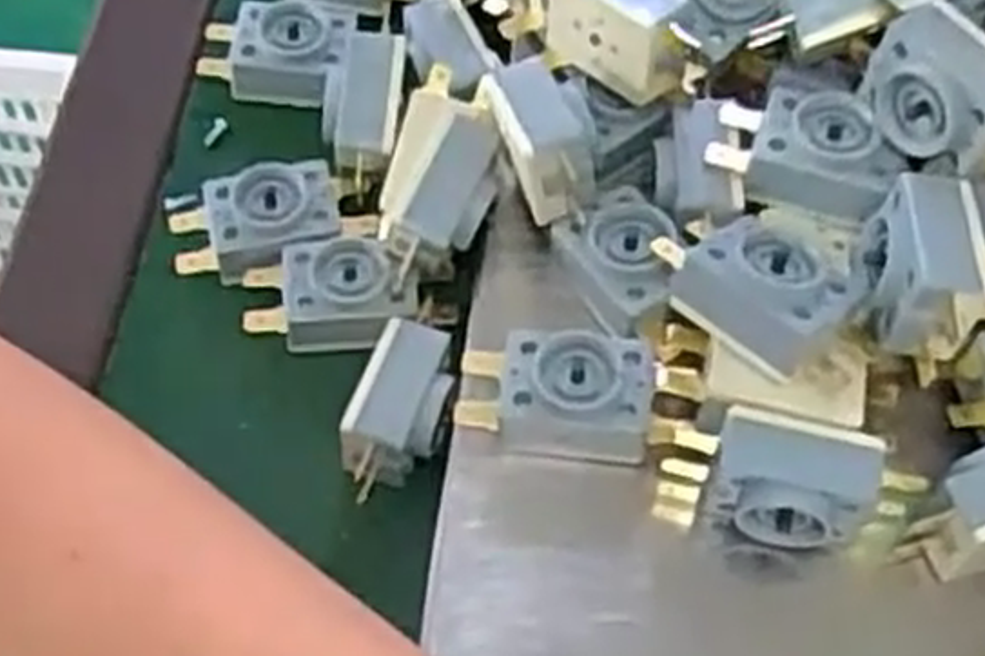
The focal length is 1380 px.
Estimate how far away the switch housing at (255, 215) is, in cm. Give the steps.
Opposite edges: (175, 257), (339, 195)
Physical size ≈ 5.0 cm
Size in the image = √((339 - 175)² + (257 - 195)²) = 175 px
Distance = focal length · physical size / size in the image = 1380 · 5.0 / 175 = 39.4 cm
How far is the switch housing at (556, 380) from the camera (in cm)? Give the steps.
Opposite edges: (459, 375), (656, 382)
Physical size ≈ 4.9 cm
Size in the image = √((656 - 459)² + (382 - 375)²) = 197 px
Distance = focal length · physical size / size in the image = 1380 · 4.9 / 197 = 34.3 cm
